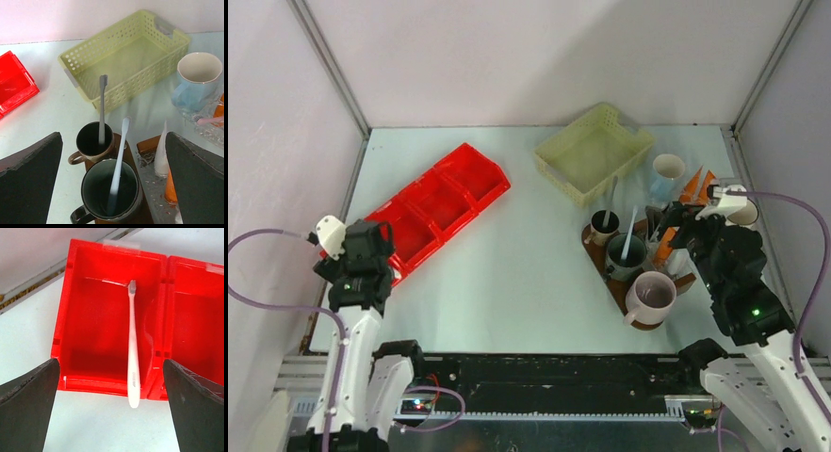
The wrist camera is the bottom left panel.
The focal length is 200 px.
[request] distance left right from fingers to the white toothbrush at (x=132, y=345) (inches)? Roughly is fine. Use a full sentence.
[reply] The side-to-side move that centers the gripper on the white toothbrush at (x=132, y=345) is 1 inch right.
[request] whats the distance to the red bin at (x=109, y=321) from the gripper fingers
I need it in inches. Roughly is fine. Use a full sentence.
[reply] From the end effector fingertips to the red bin at (x=109, y=321) it is 6 inches.
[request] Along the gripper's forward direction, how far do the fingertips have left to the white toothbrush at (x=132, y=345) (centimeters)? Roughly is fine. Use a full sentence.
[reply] Ignoring sideways offset, the white toothbrush at (x=132, y=345) is ahead of the fingertips along the gripper's pointing direction by 8 centimeters.
